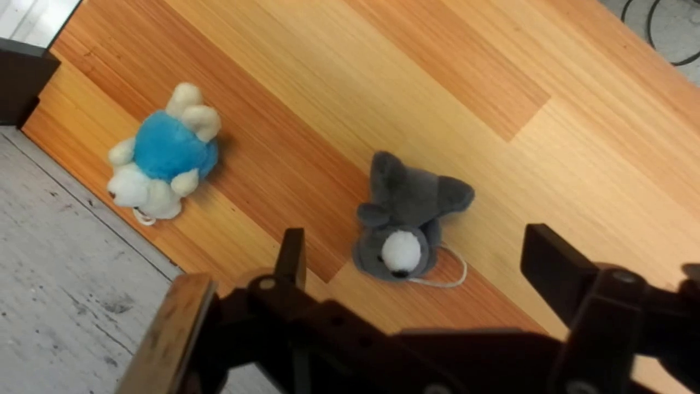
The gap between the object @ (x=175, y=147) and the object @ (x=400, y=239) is 7.5 centimetres.
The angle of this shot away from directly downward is 8°.
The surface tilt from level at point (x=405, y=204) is 13°.
